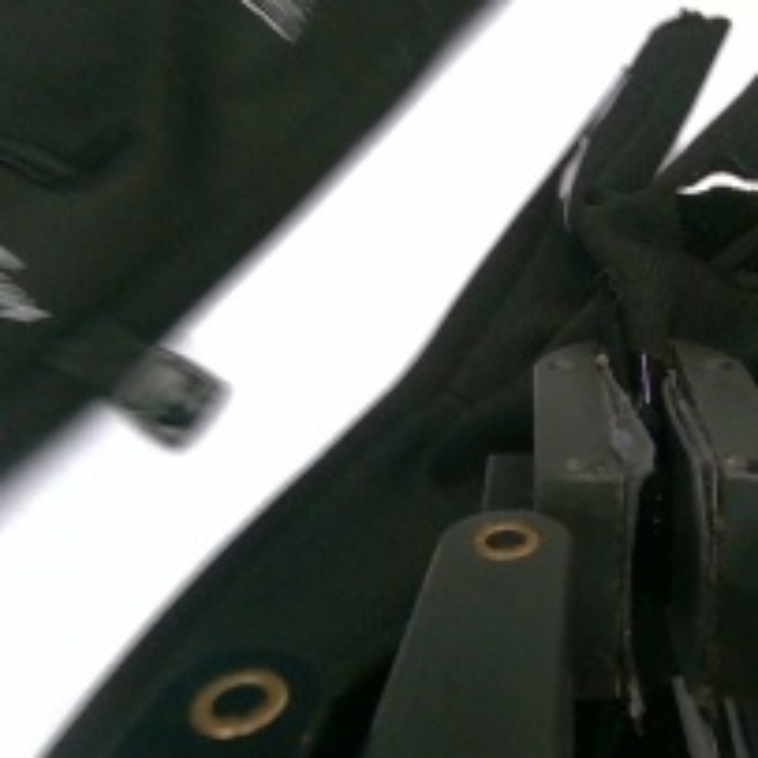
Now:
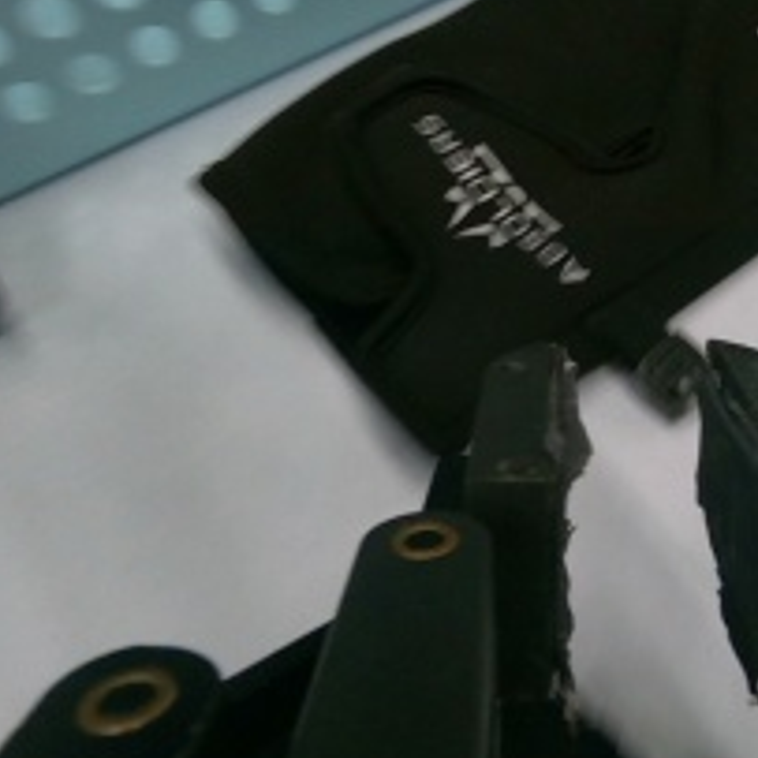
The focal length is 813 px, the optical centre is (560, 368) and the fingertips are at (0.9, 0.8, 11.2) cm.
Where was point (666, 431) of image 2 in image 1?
[172, 456]
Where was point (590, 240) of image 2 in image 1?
[46, 267]
